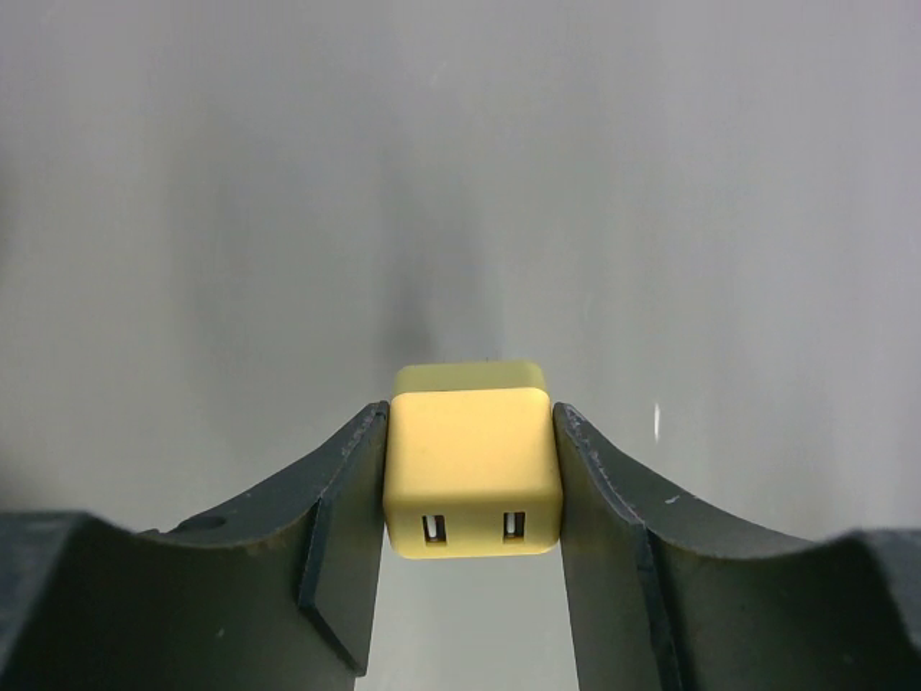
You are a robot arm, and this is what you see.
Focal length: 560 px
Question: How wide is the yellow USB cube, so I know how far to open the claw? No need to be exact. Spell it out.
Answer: Four centimetres.

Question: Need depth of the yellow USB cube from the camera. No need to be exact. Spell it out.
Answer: Thirteen centimetres.

